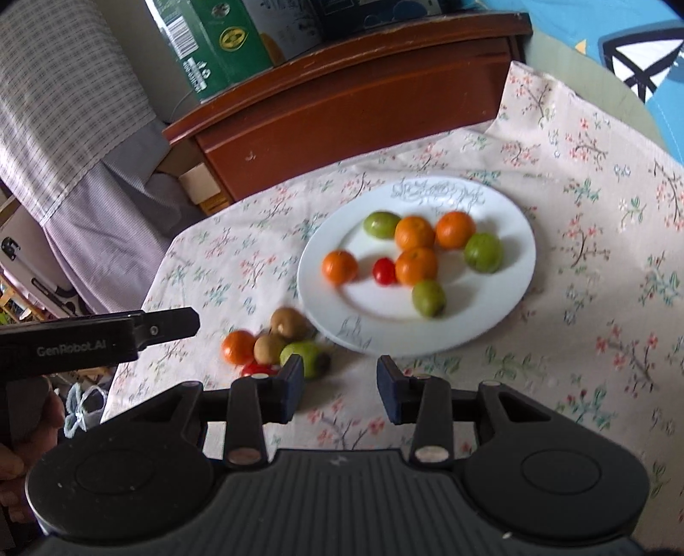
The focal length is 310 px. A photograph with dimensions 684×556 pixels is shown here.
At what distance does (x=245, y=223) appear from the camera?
1.360ft

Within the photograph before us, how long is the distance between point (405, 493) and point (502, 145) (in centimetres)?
38.5

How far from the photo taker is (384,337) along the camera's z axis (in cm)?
21.2

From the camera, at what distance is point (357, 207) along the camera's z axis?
1.055ft

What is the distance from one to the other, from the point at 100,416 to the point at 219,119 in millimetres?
643

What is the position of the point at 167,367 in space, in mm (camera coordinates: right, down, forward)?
(-176, 82, 289)

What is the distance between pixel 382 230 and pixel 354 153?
17.4 cm

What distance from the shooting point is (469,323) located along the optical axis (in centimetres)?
19.4

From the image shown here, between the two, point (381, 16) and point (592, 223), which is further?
point (381, 16)

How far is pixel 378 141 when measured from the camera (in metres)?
0.377

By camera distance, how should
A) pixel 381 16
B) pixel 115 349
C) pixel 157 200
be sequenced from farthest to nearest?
pixel 157 200
pixel 381 16
pixel 115 349

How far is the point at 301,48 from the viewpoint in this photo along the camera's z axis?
1.229ft

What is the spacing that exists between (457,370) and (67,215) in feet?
2.278

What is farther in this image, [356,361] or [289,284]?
[289,284]

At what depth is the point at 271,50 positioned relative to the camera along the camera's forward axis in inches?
11.10

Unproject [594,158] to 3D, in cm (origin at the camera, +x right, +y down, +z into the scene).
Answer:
(24.1, -12.1, 20.8)

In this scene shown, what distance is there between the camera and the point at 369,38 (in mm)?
263

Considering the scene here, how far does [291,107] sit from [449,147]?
0.659ft

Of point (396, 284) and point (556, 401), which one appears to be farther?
point (396, 284)

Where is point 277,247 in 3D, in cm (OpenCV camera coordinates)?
(-6.6, -4.4, 34.4)

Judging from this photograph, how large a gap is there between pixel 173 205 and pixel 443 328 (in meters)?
0.569

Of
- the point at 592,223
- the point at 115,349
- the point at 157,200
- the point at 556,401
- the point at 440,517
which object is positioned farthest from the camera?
the point at 157,200

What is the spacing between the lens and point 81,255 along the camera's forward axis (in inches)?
20.04
